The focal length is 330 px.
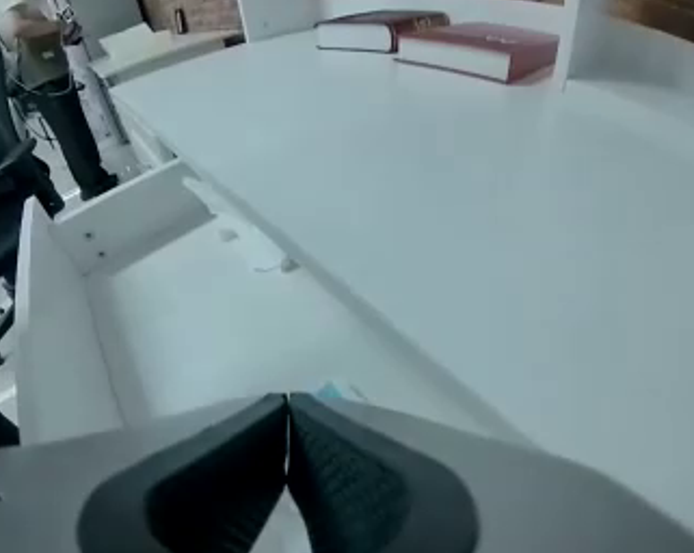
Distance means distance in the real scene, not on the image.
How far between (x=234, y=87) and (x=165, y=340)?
1.072 ft

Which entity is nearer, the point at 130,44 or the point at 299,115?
the point at 299,115

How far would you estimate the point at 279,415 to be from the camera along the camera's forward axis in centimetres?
10.1

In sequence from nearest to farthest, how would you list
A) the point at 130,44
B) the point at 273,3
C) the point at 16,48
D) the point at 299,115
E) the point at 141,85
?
the point at 299,115, the point at 141,85, the point at 273,3, the point at 16,48, the point at 130,44

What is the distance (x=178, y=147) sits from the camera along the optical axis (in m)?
0.246

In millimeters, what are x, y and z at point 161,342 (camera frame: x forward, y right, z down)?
(266, -166, 65)

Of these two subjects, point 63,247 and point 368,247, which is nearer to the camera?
point 368,247

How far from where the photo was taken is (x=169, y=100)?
36.0 centimetres

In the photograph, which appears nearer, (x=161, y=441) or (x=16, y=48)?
(x=161, y=441)

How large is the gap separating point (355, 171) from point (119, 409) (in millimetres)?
261

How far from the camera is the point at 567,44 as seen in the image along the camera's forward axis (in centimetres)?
27.1

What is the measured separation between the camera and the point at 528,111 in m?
0.264

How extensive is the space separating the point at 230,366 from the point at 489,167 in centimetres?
24.1

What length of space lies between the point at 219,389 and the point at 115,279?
199mm

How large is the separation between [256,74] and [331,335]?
0.387 m

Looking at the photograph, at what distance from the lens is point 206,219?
1.250 feet

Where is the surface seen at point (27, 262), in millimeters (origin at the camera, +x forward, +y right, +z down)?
(188, -257, -3)

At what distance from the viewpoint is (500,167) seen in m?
0.198

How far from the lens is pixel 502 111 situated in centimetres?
26.2

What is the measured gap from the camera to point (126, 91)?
455 mm

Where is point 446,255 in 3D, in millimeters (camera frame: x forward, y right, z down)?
(149, 46, -9)

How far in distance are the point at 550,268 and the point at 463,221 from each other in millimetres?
47

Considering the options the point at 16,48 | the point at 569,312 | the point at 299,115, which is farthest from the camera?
the point at 16,48
